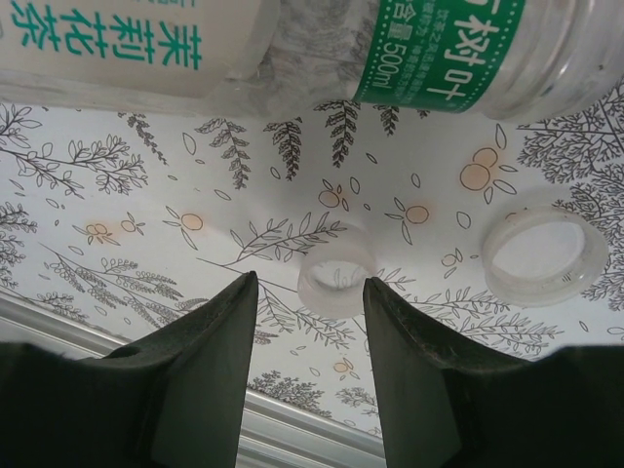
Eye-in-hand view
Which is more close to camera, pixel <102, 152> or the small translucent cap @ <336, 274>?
Pixel <102, 152>.

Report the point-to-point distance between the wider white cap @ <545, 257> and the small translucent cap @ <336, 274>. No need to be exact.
80 mm.

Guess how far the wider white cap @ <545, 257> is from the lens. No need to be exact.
142 mm.

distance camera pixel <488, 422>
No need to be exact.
50 mm.

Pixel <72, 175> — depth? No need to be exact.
147 mm.

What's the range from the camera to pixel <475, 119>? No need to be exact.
125 mm.

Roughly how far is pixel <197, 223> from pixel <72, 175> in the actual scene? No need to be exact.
50 mm.

